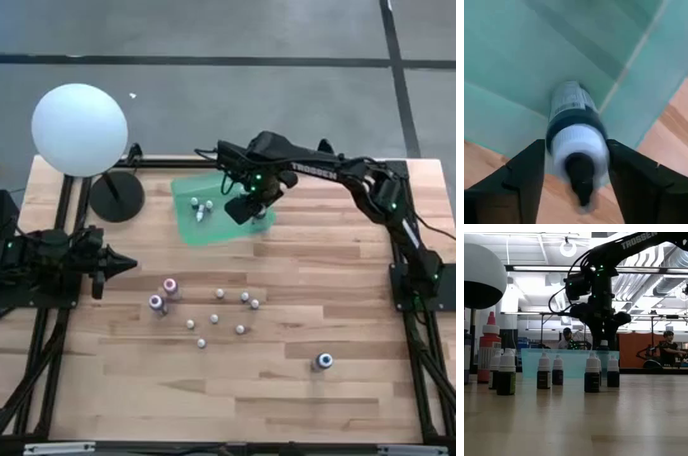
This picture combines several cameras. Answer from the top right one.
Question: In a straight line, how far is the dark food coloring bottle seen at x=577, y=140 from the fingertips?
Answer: The gap between the jaw tips and the dark food coloring bottle seen at x=577, y=140 is about 2.5 cm.

